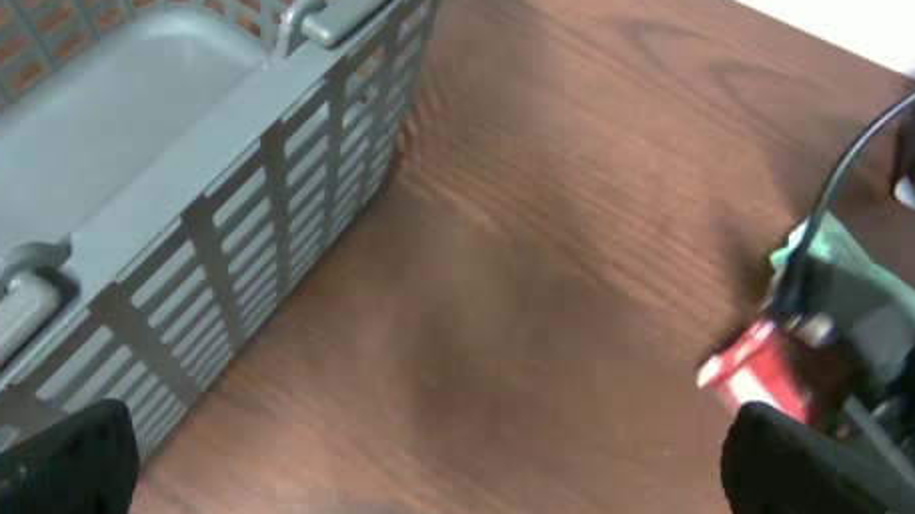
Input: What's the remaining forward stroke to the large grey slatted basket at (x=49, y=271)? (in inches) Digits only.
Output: 2.2
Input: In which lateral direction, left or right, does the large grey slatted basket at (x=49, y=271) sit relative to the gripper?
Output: left
